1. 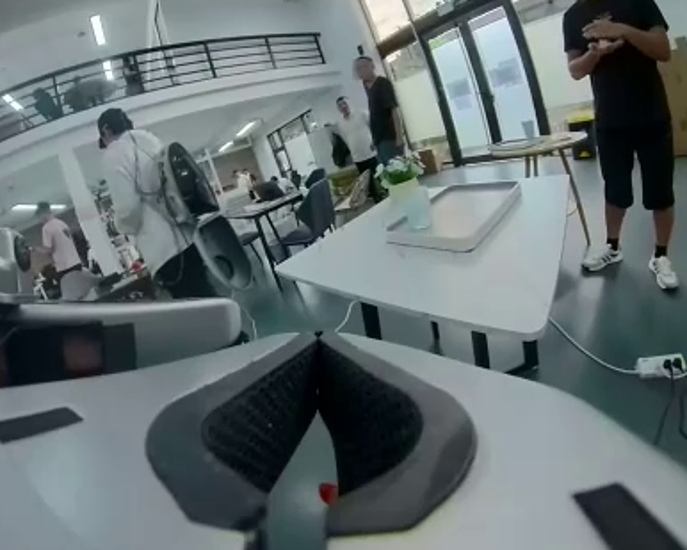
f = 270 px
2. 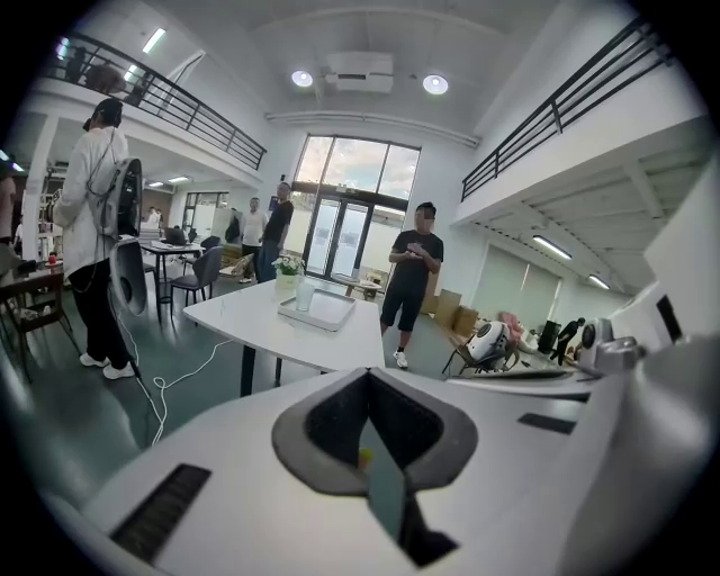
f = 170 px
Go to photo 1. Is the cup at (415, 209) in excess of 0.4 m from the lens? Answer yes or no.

Yes.

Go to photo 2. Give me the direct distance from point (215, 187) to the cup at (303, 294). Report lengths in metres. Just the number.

6.92

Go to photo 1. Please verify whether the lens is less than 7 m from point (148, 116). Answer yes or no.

Yes.

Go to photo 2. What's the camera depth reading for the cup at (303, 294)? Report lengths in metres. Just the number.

0.66

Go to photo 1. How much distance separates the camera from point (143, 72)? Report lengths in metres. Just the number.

2.77

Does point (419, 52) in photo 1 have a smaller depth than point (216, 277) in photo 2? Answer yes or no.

No.

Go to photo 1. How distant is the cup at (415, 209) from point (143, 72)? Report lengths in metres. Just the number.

4.92

